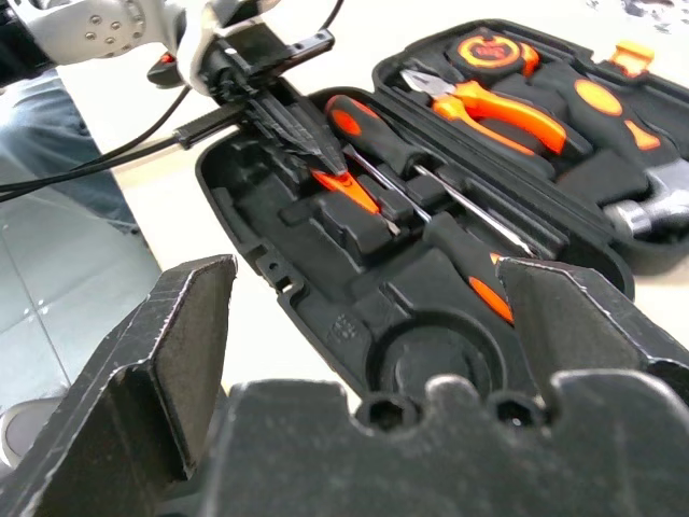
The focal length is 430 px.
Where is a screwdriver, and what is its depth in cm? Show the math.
Location: (475, 261)
Edge pixels: (424, 240), (449, 215)
Apparent size = sqrt((449 - 424)^2 + (240 - 215)^2) = 35 px
Actual size ≈ 1.9 cm
Depth = focal length * actual size / apparent size = 430 * 1.9 / 35 = 23.3 cm
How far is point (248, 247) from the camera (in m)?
0.230
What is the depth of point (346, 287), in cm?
23.5
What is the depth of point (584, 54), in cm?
30.7
